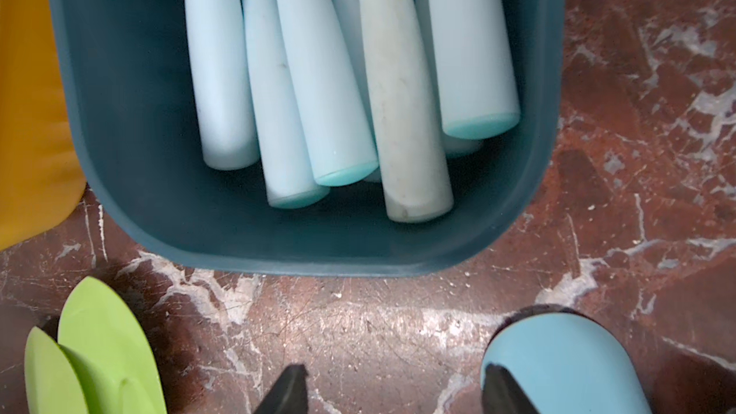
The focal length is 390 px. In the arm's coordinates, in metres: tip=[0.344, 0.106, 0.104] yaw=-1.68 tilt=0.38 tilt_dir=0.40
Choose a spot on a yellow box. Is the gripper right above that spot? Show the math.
Yellow box: at (22, 175)
Spot straight below the gripper: (435, 239)
Gap right in the picture ~ -0.176 m
Gap up in the picture ~ 0.031 m
Picture right, in the arm's axes = (cos(yaw), sin(yaw)) = (cos(-1.68), sin(-1.68)) = (-0.109, -0.994)
Picture up, in the arm's axes = (-sin(yaw), cos(yaw)) = (0.994, -0.109)
Move = gap right * picture right + gap up * picture up = -0.176 * (-0.109, -0.994) + 0.031 * (0.994, -0.109) = (0.050, 0.172) m
Target = tip + move = (0.344, 0.106) + (0.050, 0.172) = (0.394, 0.278) m
Distance to move = sqrt(0.050**2 + 0.172**2) = 0.179 m
Lined up (within 0.02 m)? 0.179 >= 0.02, so no
